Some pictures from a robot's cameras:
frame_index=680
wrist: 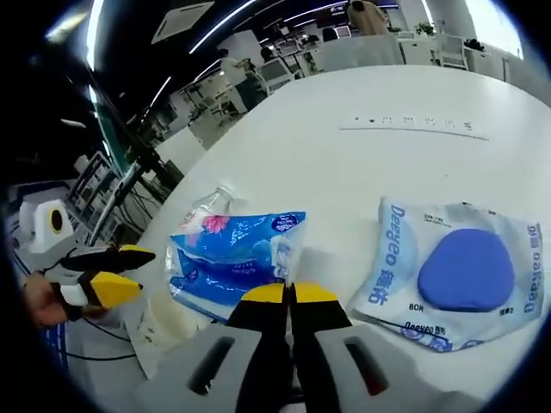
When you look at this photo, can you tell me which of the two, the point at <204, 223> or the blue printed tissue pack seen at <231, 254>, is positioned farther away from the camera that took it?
The point at <204, 223>.
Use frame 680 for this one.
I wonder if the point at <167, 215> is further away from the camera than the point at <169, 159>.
No.
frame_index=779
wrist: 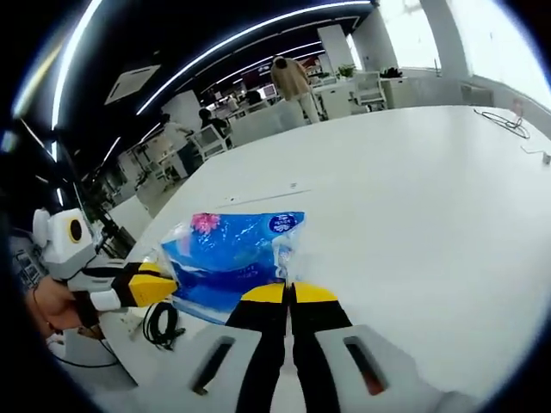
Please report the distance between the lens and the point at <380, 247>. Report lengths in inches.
About 10.0 inches.
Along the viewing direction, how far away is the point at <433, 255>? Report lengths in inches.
About 7.8 inches.
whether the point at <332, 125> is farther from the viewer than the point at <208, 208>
Yes.
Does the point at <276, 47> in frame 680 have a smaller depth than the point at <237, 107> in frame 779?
Yes.
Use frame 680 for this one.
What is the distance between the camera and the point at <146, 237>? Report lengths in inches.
About 15.2 inches.
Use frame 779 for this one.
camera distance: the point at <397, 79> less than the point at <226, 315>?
No.
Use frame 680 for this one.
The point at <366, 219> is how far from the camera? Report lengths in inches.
About 7.0 inches.
